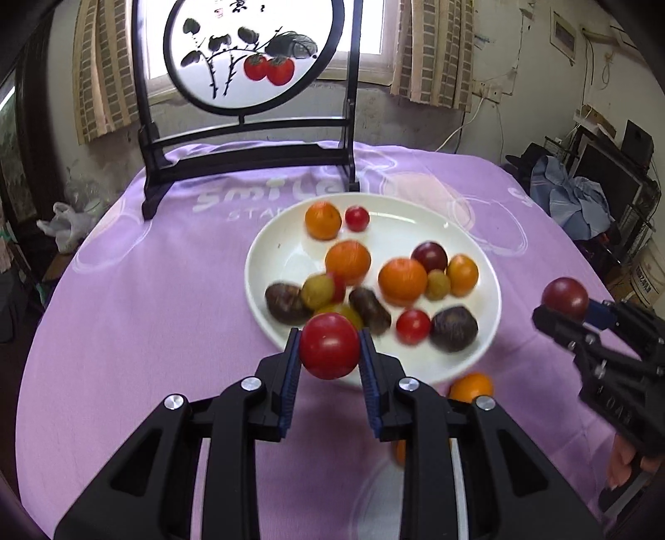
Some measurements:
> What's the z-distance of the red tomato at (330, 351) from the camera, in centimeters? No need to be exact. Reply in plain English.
The red tomato at (330, 351) lies at roughly 10cm from the camera.
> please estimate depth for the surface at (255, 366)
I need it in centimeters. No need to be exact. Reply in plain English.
Along the camera's viewing axis, the surface at (255, 366) is 20cm out.
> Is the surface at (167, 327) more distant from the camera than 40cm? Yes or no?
No
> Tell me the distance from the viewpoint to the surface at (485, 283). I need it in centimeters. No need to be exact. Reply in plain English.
From the lens, the surface at (485, 283) is about 24cm away.
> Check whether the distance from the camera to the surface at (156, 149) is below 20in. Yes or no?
Yes
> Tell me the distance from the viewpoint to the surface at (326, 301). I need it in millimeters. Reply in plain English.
The surface at (326, 301) sits 192mm from the camera.
